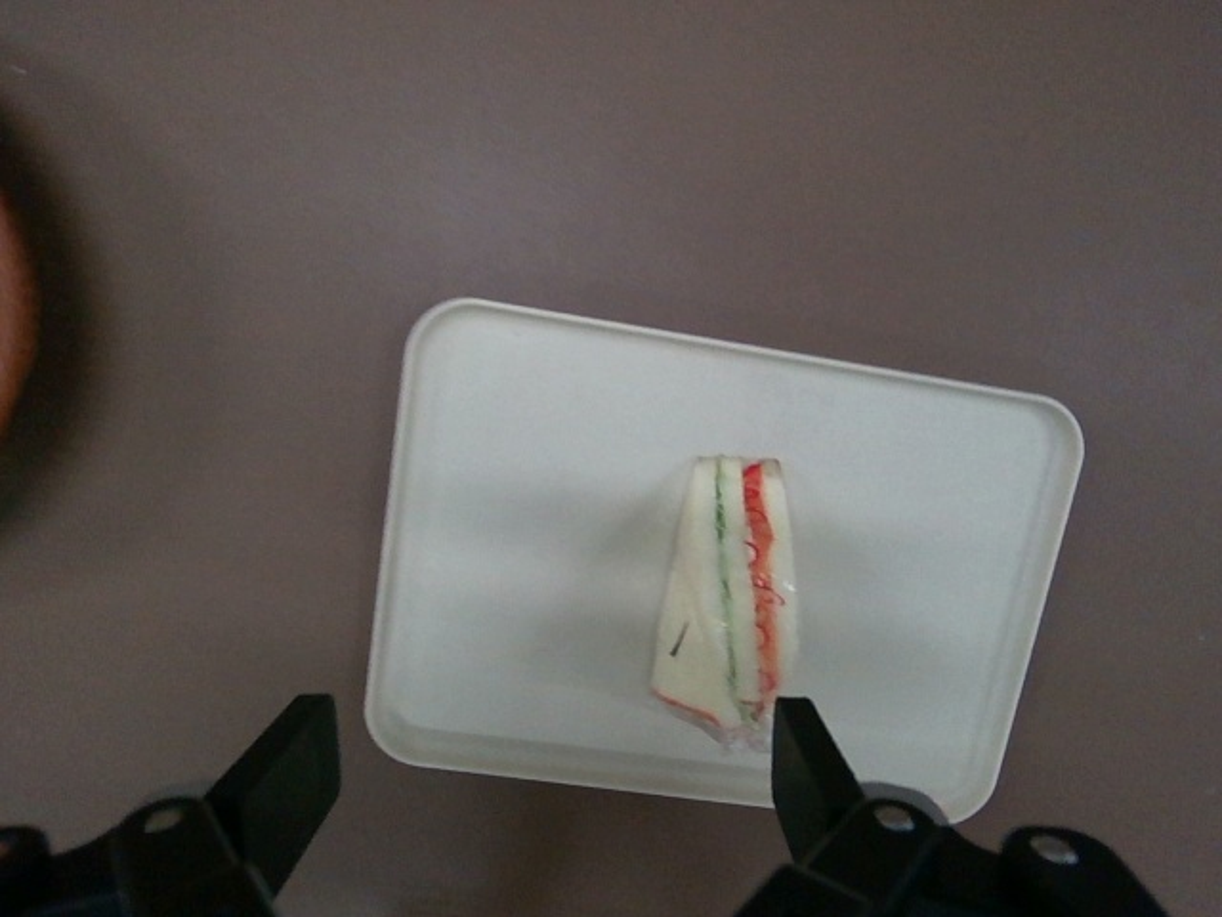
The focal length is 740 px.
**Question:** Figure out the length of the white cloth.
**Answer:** The camera can't see the white cloth from here.

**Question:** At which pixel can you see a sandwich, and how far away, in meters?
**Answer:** x=726, y=600, 0.41 m

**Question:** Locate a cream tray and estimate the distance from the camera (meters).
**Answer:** x=518, y=535, 0.41 m

